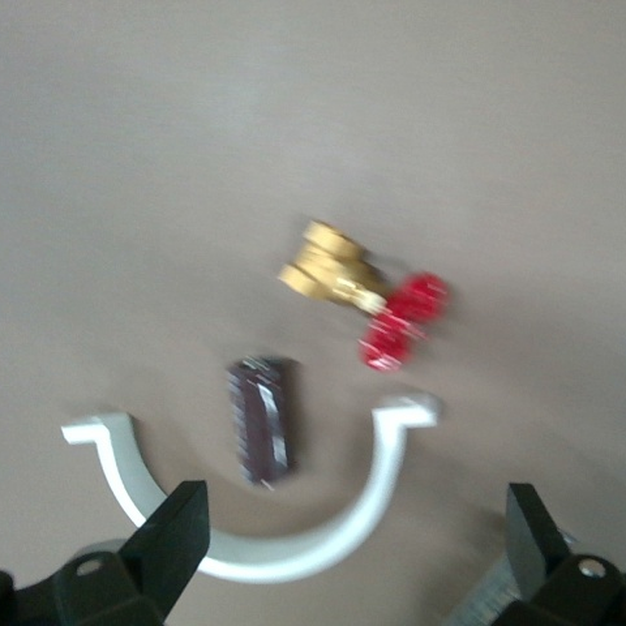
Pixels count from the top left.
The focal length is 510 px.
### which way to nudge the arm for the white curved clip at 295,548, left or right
The answer is left.

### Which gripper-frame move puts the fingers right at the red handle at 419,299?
24 millimetres right, 65 millimetres up and 64 millimetres forward in the hand's frame.

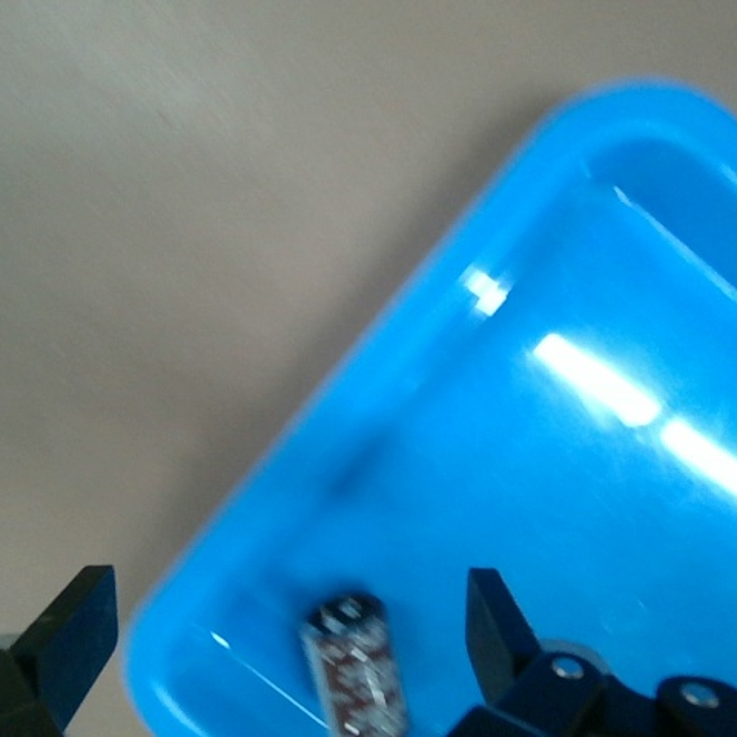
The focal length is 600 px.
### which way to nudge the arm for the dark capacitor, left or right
The answer is right.

